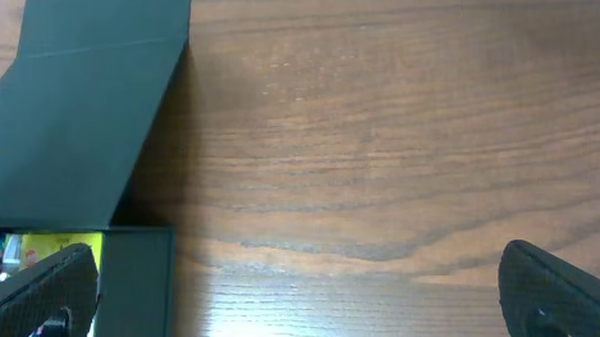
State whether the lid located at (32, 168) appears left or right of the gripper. left
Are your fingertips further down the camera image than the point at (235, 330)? no
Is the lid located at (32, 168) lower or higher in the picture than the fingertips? higher
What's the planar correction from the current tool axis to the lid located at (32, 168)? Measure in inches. left: 7.8 inches, down: 3.6 inches
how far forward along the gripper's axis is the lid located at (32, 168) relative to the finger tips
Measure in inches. 7.8 inches
